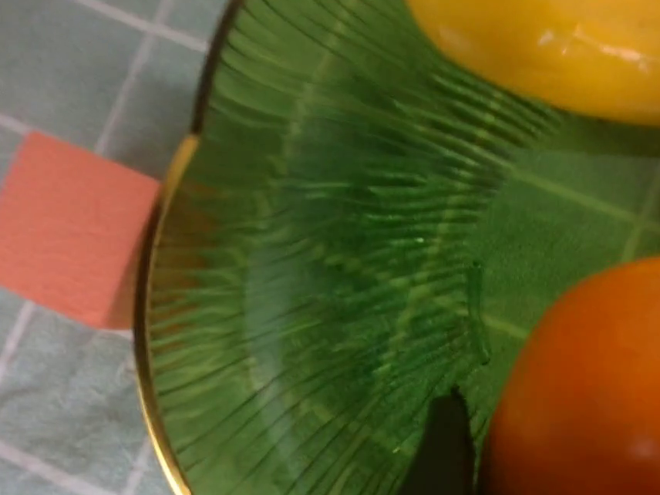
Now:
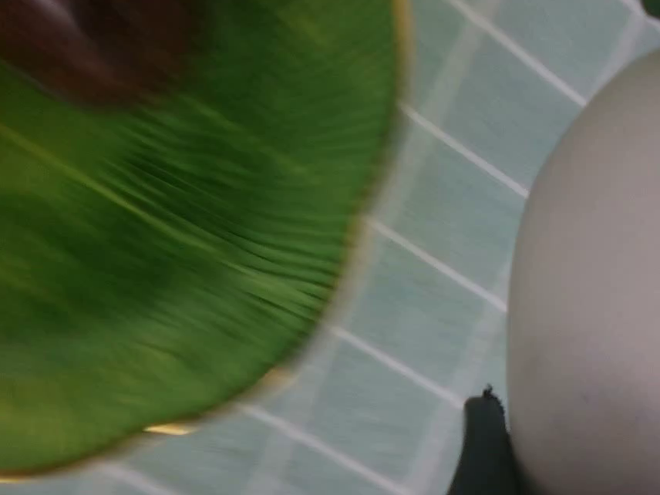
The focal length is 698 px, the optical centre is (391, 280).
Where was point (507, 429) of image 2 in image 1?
on the gripper
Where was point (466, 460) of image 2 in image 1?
on the gripper
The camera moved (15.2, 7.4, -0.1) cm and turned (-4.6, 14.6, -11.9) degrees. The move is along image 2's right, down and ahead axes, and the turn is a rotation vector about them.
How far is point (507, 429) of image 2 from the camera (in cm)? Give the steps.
Same point in image 1: it moves with the camera, so can't triangulate
Depth by eye ~ 10.2 cm
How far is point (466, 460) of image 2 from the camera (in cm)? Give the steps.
Same point in image 1: it moves with the camera, so can't triangulate
Depth by eye ~ 9.3 cm
